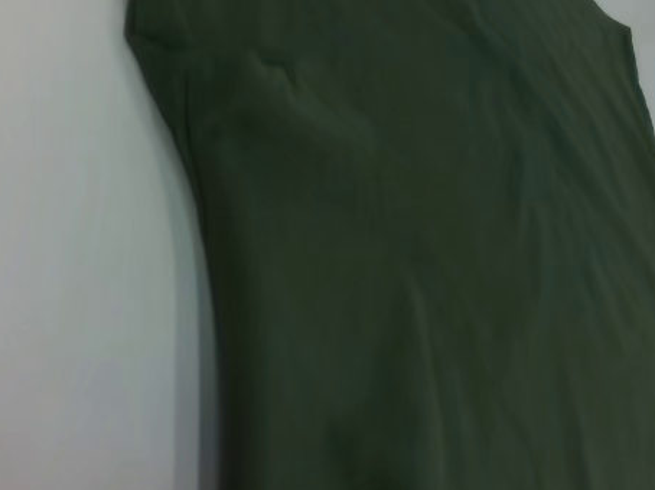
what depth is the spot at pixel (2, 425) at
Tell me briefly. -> The spot at pixel (2, 425) has a depth from the camera of 17.9cm.
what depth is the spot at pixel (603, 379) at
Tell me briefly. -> The spot at pixel (603, 379) has a depth from the camera of 42.4cm.
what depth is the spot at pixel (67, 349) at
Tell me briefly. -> The spot at pixel (67, 349) has a depth from the camera of 19.8cm.
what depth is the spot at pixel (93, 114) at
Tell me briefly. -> The spot at pixel (93, 114) has a depth from the camera of 23.8cm.
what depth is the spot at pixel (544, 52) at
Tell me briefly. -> The spot at pixel (544, 52) has a depth from the camera of 58.9cm.
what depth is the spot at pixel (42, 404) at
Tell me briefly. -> The spot at pixel (42, 404) has a depth from the camera of 18.8cm.
